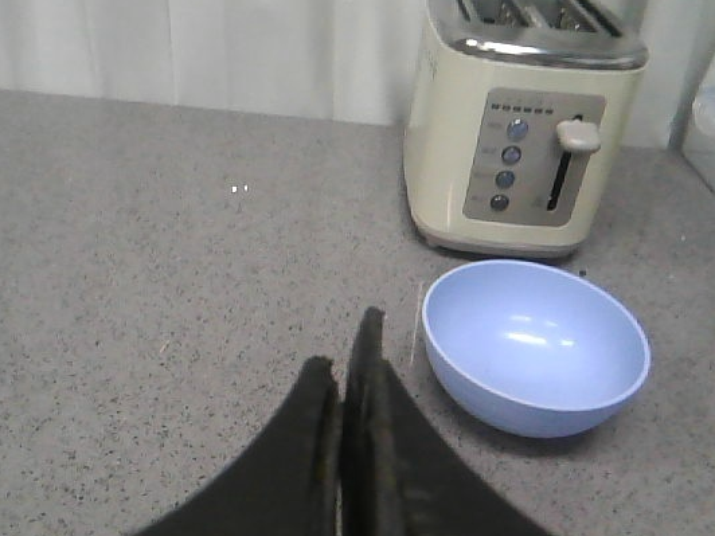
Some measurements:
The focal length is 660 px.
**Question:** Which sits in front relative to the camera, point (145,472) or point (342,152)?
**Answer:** point (145,472)

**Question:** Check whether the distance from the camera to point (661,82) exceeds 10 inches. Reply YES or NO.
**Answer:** YES

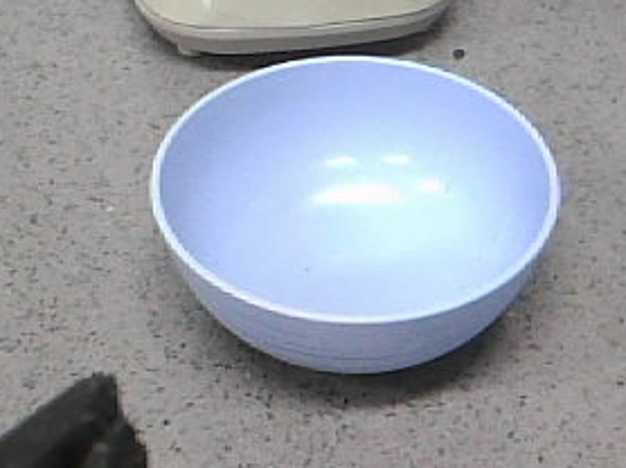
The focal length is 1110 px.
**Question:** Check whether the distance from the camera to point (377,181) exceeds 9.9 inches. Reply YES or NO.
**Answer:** YES

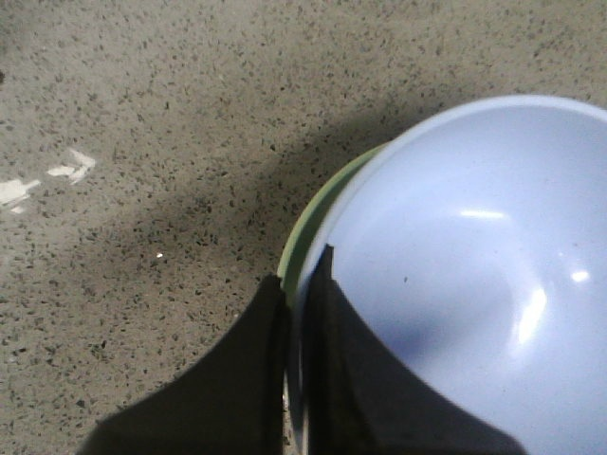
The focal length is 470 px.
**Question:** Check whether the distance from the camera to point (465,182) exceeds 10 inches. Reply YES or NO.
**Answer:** NO

